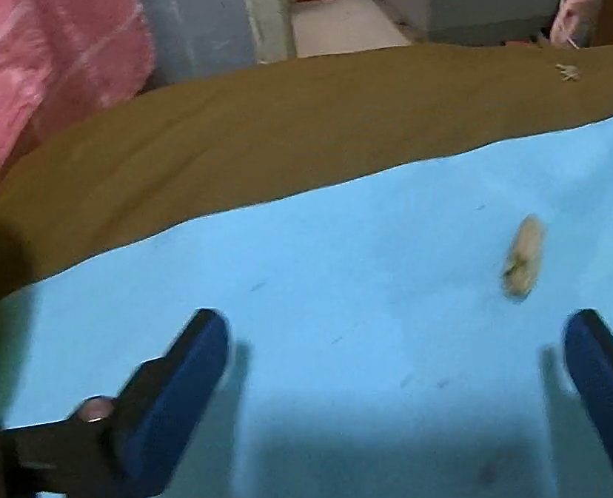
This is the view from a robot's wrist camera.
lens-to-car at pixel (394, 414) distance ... Car not visible.
